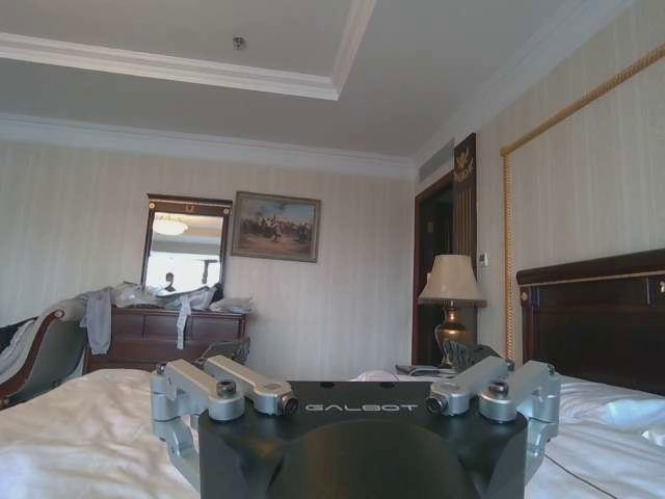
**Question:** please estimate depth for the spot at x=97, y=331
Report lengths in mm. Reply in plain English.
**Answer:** The spot at x=97, y=331 is at a depth of 2990mm.

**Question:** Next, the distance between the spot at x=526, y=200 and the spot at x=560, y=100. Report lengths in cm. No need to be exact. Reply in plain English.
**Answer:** Measured in 3D, the distance from the spot at x=526, y=200 to the spot at x=560, y=100 is 55cm.

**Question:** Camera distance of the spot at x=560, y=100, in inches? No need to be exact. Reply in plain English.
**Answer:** Along the camera's viewing axis, the spot at x=560, y=100 is 83in out.

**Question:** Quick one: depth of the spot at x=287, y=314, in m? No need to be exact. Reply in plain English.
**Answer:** The distance from the camera to the spot at x=287, y=314 is 3.77m.

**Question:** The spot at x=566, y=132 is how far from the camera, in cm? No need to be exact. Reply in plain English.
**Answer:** The z-distance from the camera to the spot at x=566, y=132 is 204cm.

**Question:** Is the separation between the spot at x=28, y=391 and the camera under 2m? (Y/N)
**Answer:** N

